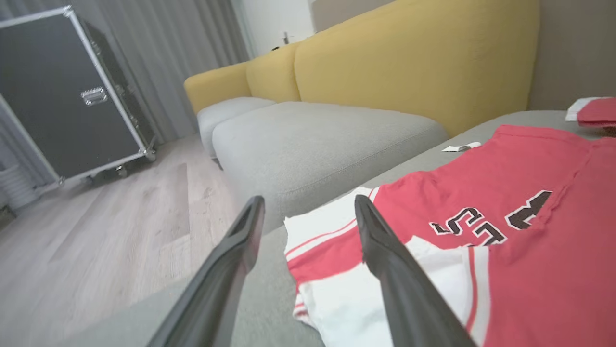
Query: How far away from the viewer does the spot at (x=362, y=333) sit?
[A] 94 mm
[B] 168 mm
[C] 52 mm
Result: [B] 168 mm
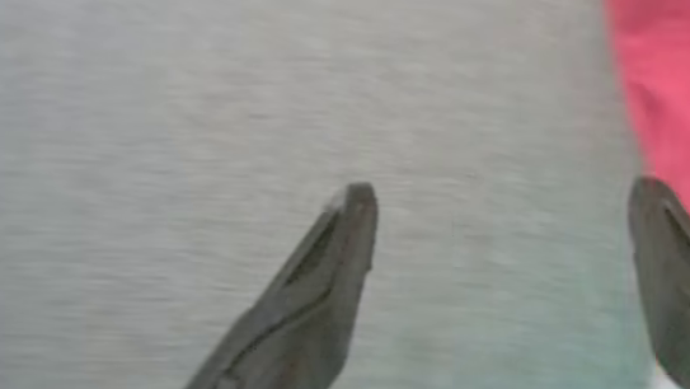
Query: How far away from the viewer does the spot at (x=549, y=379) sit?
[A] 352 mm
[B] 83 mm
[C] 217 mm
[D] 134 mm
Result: [D] 134 mm
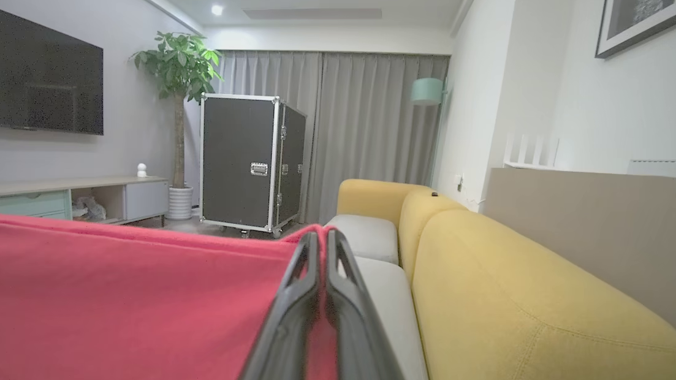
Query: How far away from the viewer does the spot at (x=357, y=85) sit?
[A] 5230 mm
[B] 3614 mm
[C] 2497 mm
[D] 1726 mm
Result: [B] 3614 mm
